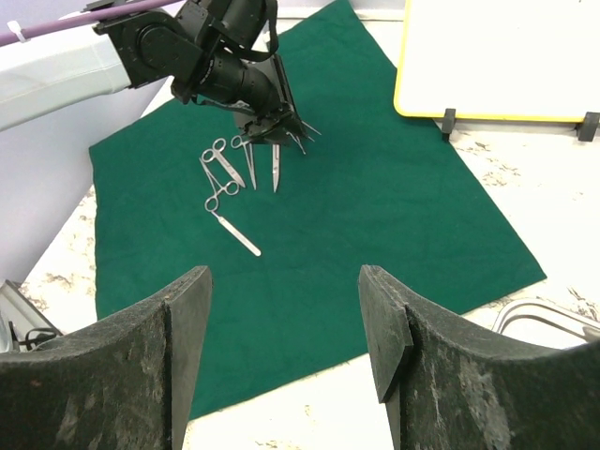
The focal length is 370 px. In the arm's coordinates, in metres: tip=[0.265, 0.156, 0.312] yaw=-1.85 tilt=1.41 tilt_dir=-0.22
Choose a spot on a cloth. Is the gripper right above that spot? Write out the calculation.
Cloth: at (382, 194)
Going straight down, the gripper lands at: (398, 371)
Offset right in the picture ≈ 0.011 m (measured in the arm's xy plane; from this camera angle, the point appears left of the landing spot)
Offset up in the picture ≈ 0.219 m
Picture right, in the arm's axes = (cos(yaw), sin(yaw)) = (cos(-1.85), sin(-1.85)) = (-0.276, -0.961)
Picture up, in the arm's axes = (-sin(yaw), cos(yaw)) = (0.961, -0.276)
Move = offset right · picture right + offset up · picture up = 0.011 · (-0.276, -0.961) + 0.219 · (0.961, -0.276) = (0.207, -0.071) m
New position = tip + move = (0.265, 0.156) + (0.207, -0.071) = (0.472, 0.085) m
Length of the move = √(0.207² + (-0.071)²) = 0.219 m
Lined up (within 0.02 m)? 0.219 ≥ 0.02, so no
